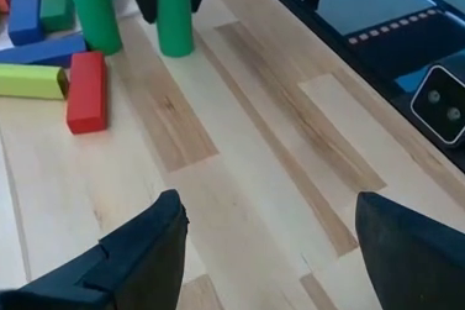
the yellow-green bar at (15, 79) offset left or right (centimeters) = 17.0 left
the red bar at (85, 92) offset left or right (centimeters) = 11.9 left
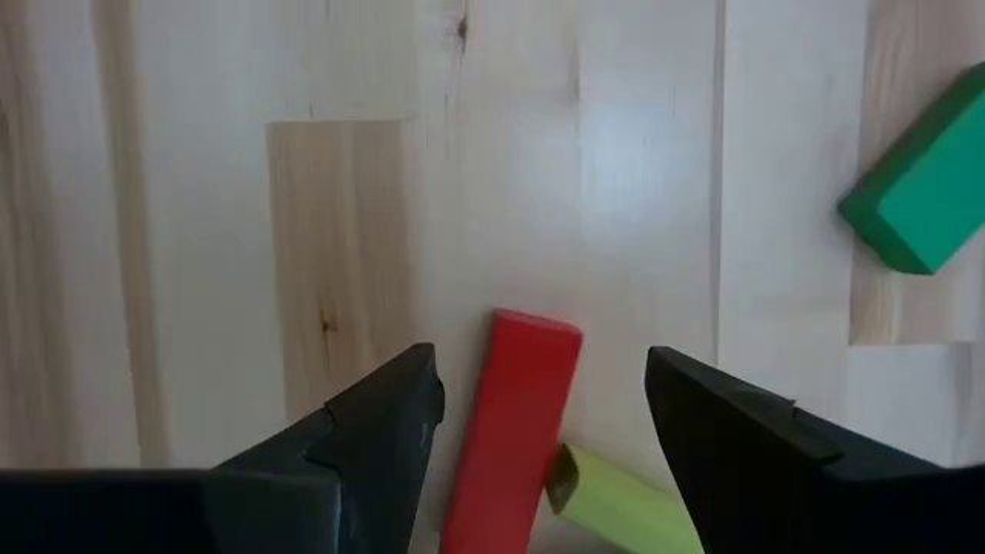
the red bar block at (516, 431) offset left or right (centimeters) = 0.7 left
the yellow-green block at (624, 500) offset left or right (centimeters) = 2.2 right
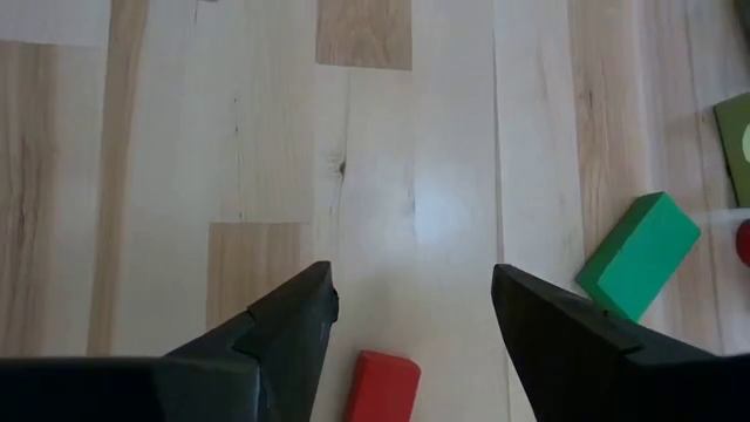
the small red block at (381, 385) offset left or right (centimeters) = 1.1 left
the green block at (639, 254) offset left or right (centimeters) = 11.0 right
